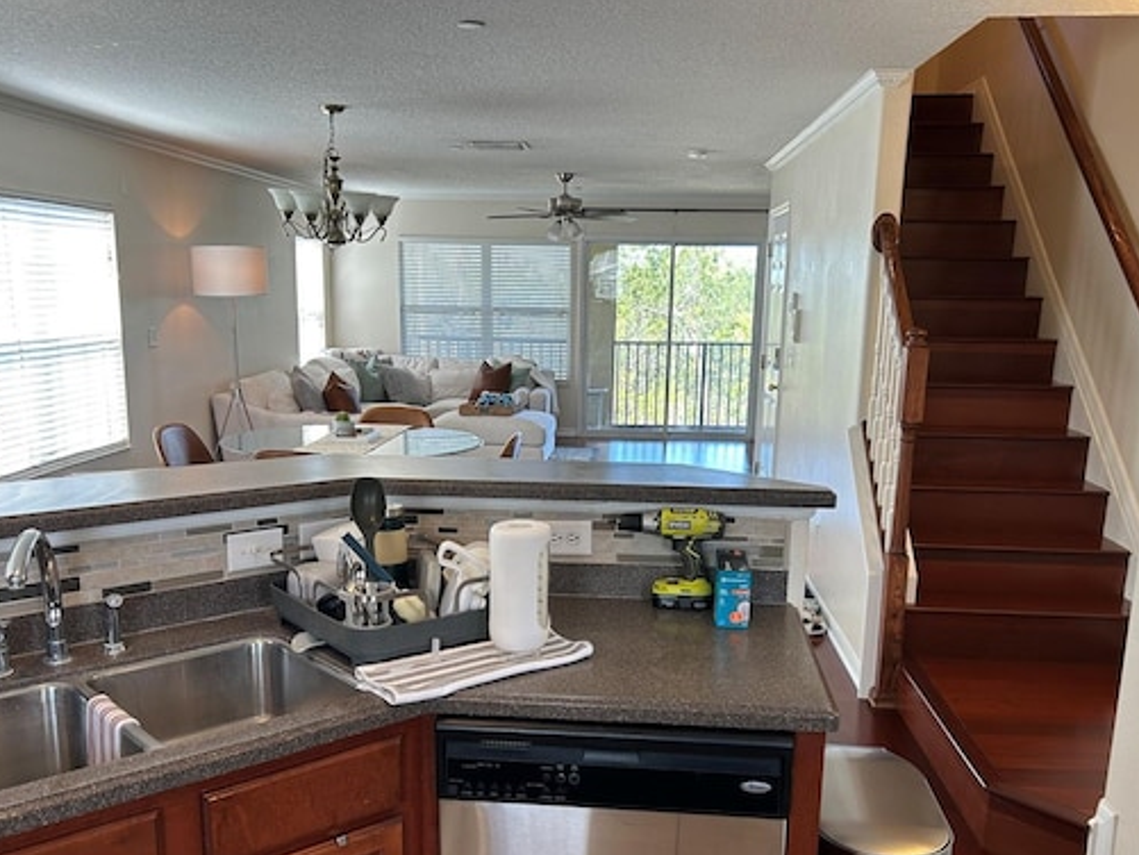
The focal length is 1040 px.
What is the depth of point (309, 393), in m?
8.42
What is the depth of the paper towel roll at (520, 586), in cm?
184.6
